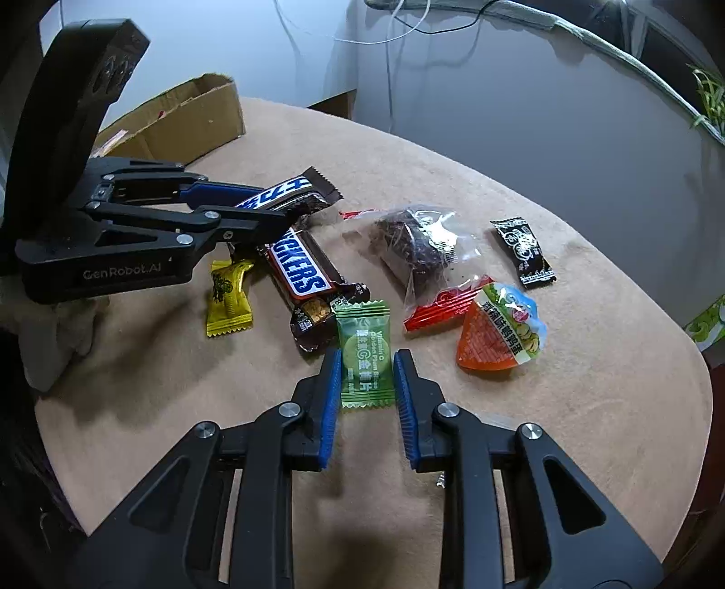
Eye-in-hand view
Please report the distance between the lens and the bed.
I can't see the bed here.
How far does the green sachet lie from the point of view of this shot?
116 millimeters.
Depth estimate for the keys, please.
I'd need a view that shows the keys, and this one doesn't.
